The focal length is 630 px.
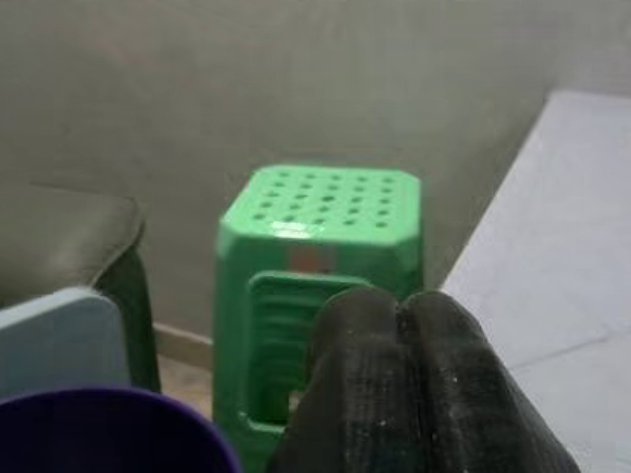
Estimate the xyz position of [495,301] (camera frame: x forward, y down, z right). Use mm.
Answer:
(343, 37, 102)

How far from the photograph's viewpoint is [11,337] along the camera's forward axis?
0.527m

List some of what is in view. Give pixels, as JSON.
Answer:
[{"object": "purple rubbish bin", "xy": [43, 470]}]

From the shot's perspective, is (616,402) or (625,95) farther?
(625,95)

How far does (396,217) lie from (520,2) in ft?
1.178

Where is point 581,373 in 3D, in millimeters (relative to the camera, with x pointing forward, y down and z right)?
(284, 65, 127)

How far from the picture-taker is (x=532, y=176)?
0.544 m

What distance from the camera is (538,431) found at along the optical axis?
0.064m

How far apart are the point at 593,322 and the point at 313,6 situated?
77.7cm

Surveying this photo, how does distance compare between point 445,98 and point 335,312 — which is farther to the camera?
point 445,98

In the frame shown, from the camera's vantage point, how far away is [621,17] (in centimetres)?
84.6

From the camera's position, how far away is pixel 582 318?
32.8 centimetres

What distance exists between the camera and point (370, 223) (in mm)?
808

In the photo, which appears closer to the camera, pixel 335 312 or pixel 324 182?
pixel 335 312

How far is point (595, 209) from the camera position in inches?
18.68

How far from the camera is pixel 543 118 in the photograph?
2.490 feet

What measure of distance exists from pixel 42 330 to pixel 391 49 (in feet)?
2.132

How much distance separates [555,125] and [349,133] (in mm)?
378
